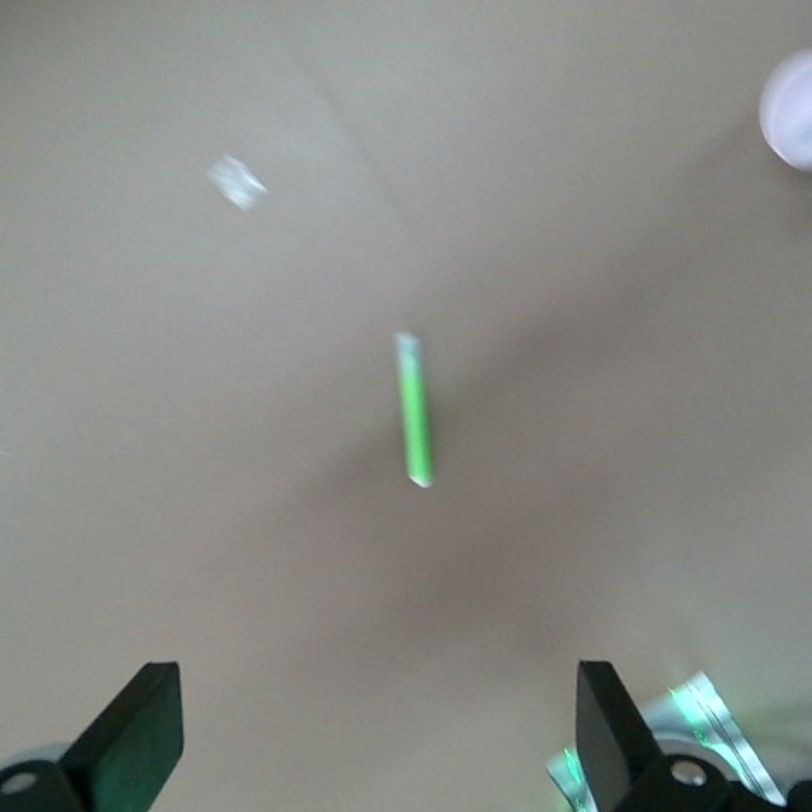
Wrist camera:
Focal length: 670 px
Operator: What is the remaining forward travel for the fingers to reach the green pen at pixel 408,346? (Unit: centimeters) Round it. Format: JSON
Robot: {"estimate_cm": 40}
